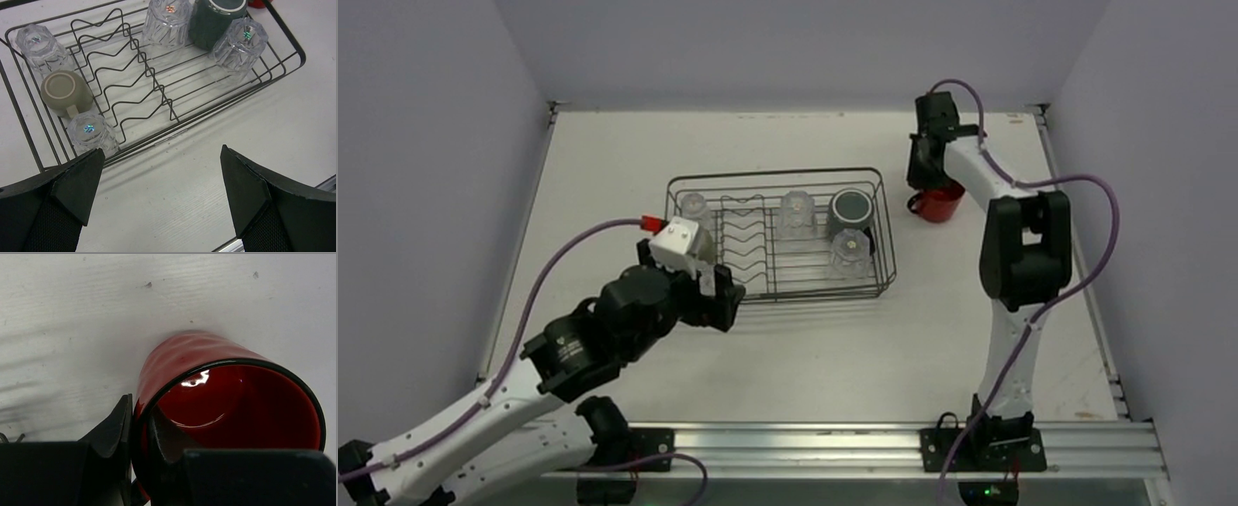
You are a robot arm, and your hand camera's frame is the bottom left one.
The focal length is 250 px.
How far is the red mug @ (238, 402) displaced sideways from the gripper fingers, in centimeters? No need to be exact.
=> Compared with the fingertips, the red mug @ (238, 402) sits off to the side by 7 cm right.
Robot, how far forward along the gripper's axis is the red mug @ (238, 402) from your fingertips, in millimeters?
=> Counting only the direction the gripper points, the red mug @ (238, 402) is ahead of the jaw tips by 11 mm.
